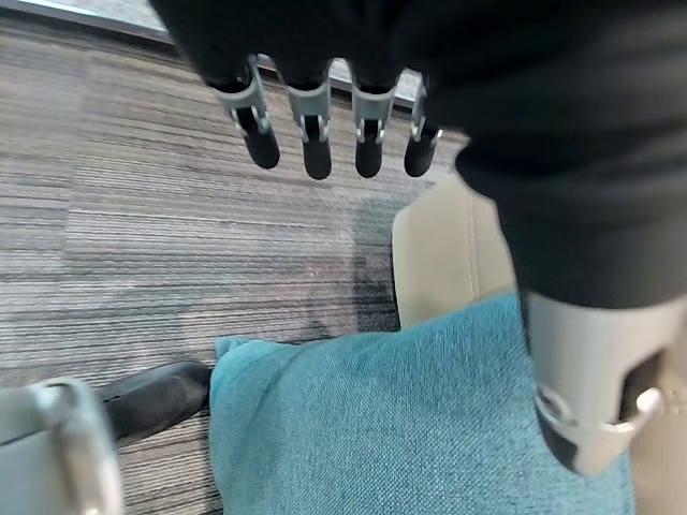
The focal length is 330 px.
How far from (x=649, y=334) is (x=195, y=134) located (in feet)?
1.78

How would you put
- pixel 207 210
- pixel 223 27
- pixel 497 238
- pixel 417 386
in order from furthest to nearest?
pixel 207 210 → pixel 497 238 → pixel 417 386 → pixel 223 27

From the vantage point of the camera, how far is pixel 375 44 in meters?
0.07

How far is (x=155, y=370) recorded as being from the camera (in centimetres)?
37.7

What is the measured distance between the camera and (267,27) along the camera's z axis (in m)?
0.07

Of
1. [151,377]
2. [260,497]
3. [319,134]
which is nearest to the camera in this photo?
[319,134]

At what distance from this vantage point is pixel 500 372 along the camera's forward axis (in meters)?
0.16

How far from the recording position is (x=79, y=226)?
0.40m

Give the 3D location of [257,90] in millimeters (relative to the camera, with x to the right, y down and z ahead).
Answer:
(-34, -67, 122)

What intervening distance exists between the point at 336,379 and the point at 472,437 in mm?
103

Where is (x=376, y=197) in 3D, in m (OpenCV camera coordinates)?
(0.044, -0.136, 0.579)

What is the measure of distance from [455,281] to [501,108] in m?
0.32

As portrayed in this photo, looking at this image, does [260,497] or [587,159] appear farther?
[260,497]

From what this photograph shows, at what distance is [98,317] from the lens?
15.04 inches

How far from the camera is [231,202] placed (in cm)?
47.4

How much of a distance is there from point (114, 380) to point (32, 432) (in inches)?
8.64

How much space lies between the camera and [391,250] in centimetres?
56.3

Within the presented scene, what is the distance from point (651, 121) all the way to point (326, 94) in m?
0.12

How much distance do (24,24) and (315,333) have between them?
1.783 feet

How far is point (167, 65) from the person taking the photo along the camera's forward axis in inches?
19.07

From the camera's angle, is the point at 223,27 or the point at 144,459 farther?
the point at 144,459

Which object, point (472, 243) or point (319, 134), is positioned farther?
point (472, 243)

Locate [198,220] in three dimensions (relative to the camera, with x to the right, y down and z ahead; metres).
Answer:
(-0.205, -0.075, 0.450)
